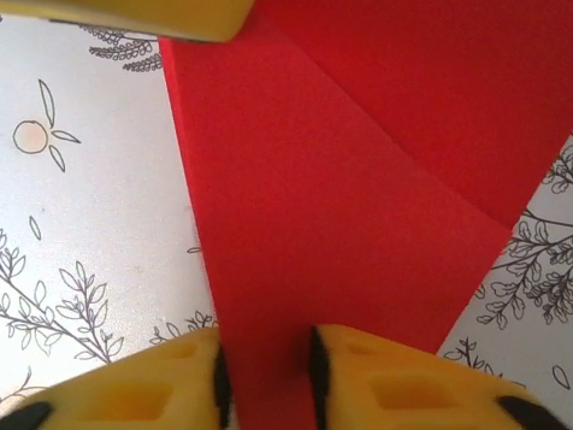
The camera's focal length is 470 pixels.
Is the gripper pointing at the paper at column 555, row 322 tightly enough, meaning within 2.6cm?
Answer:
No.
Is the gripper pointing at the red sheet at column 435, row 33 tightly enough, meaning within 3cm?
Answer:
No.
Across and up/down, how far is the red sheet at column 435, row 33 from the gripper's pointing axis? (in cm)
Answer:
Move 3.7cm to the right and 5.5cm up.
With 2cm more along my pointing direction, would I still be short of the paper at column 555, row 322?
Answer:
No.
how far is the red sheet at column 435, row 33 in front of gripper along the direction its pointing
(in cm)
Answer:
3.9cm from the fingertips.
